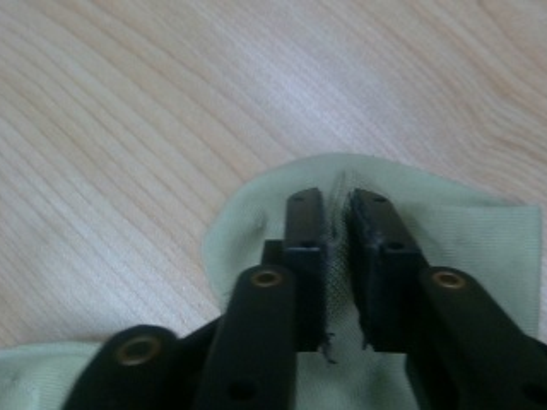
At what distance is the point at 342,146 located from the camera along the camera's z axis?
5.03 inches

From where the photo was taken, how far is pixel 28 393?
97mm

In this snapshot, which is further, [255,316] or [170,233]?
[170,233]

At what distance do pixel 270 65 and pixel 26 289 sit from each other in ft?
0.372

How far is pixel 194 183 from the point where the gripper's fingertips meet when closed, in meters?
0.049

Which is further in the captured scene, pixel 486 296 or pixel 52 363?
pixel 52 363

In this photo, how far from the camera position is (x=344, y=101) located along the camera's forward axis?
0.132m

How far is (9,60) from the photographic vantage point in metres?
0.149

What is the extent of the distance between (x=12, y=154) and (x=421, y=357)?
14.8 centimetres

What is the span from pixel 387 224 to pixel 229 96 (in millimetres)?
81

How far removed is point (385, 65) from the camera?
0.133 metres

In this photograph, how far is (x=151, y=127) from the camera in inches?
5.38

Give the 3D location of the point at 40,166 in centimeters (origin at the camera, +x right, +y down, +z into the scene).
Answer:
(-8.3, -1.4, 13.7)

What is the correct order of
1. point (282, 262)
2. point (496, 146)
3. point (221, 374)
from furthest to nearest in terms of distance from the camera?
point (496, 146) → point (282, 262) → point (221, 374)

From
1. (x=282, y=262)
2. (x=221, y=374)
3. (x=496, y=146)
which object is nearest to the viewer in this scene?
(x=221, y=374)

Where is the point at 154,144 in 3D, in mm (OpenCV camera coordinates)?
(-42, -22, 135)

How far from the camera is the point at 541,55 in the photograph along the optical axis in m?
0.129

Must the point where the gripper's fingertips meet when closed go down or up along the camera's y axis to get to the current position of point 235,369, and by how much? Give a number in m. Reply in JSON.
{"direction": "down", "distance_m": 0.016}

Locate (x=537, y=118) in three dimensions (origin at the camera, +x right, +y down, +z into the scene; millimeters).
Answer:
(93, -30, 123)

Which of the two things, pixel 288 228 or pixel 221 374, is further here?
pixel 288 228

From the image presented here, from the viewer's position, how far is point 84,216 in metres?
0.131

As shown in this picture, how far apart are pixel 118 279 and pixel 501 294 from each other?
0.114m

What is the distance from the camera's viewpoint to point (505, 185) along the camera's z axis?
0.119 m

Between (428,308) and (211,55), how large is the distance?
0.119m

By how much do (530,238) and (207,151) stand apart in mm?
104

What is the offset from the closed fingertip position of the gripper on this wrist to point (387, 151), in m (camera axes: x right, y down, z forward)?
(0.023, -0.025, 0.014)

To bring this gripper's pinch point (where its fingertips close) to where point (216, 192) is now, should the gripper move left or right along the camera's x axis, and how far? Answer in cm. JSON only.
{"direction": "left", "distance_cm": 3.6}
